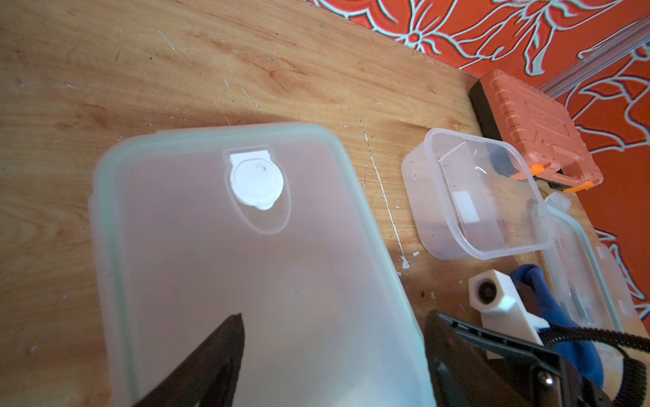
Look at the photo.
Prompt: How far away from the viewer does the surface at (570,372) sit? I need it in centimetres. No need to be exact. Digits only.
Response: 14

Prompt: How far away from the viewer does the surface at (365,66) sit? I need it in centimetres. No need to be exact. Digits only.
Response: 34

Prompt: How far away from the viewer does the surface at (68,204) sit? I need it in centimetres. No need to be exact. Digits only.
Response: 15

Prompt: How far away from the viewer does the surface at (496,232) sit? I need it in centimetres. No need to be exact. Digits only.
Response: 34

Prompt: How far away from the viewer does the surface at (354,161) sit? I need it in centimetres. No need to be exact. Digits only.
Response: 27

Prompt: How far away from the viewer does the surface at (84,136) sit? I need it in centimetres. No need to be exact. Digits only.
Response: 16

